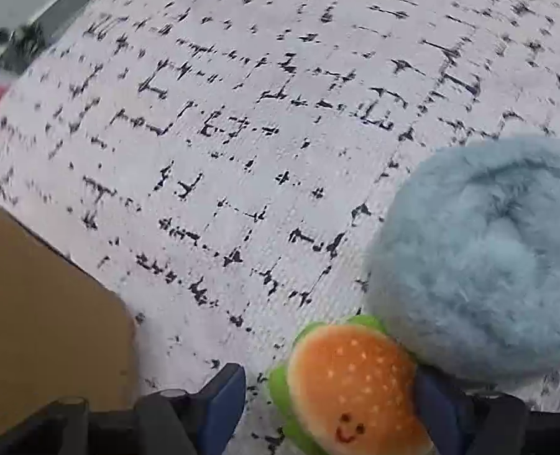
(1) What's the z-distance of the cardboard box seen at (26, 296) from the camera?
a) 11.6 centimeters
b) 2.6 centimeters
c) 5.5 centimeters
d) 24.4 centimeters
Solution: a
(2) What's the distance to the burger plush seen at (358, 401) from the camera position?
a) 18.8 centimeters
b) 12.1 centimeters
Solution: b
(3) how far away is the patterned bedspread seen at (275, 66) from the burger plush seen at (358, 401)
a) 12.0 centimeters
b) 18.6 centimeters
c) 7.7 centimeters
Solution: b
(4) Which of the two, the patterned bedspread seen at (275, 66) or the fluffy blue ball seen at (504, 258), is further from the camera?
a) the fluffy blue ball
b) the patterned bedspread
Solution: b
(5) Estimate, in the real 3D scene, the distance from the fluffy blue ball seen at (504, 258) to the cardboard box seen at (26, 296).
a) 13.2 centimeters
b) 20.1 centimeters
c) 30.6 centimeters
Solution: a
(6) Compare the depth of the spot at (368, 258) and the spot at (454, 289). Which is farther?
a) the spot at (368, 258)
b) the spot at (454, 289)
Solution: a
